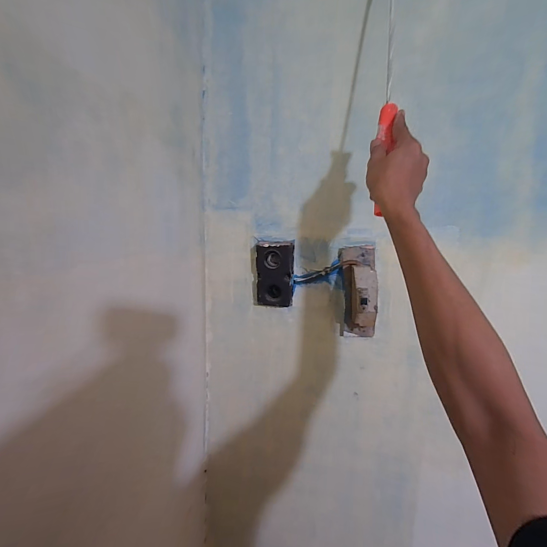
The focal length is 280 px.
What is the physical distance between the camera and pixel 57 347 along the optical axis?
310 millimetres

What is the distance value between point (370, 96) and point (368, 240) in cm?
27.3

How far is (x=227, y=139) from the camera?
60.3cm

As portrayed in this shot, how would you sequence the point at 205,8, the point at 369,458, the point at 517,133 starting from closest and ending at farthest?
1. the point at 517,133
2. the point at 205,8
3. the point at 369,458

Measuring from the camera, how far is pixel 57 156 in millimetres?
302

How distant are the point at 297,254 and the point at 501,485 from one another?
1.500ft

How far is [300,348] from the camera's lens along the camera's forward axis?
63.2 centimetres

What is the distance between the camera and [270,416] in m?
0.675

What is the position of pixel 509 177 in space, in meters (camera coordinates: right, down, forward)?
(0.429, -0.174, 0.508)

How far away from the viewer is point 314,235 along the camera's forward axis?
1.950ft

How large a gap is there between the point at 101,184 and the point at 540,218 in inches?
28.40

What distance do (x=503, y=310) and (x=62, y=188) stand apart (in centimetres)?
76.5

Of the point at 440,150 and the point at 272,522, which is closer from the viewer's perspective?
the point at 440,150

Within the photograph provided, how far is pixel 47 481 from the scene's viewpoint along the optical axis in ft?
1.028

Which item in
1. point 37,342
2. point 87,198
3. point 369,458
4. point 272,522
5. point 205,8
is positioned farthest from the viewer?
point 272,522

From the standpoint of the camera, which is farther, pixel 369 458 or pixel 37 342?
pixel 369 458

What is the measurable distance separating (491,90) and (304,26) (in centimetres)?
36.0

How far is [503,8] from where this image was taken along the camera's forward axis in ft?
1.531

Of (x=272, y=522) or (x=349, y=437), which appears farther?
(x=272, y=522)

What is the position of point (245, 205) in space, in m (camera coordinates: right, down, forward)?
(-0.063, -0.150, 0.615)

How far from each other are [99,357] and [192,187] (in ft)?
1.194

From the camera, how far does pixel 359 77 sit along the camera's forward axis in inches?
20.97

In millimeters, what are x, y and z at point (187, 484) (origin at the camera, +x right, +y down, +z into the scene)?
(-192, 473, 627)
